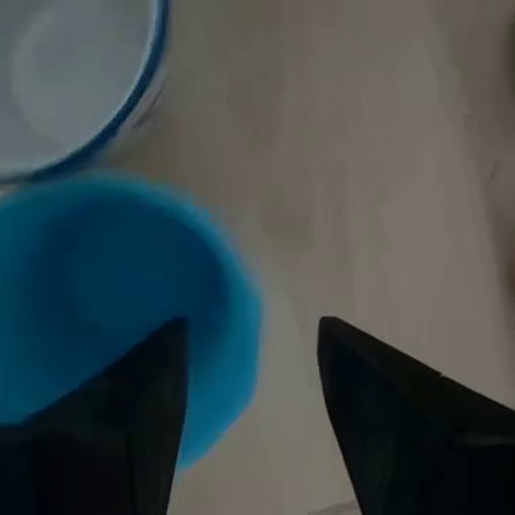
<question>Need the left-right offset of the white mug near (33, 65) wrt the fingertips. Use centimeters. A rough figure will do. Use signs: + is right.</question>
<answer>-9</answer>
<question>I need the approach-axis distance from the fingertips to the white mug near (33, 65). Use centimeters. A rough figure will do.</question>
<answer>12</answer>
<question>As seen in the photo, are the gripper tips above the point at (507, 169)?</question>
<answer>no</answer>
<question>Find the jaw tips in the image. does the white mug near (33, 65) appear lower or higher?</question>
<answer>higher</answer>
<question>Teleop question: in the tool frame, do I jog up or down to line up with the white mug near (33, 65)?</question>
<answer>up</answer>
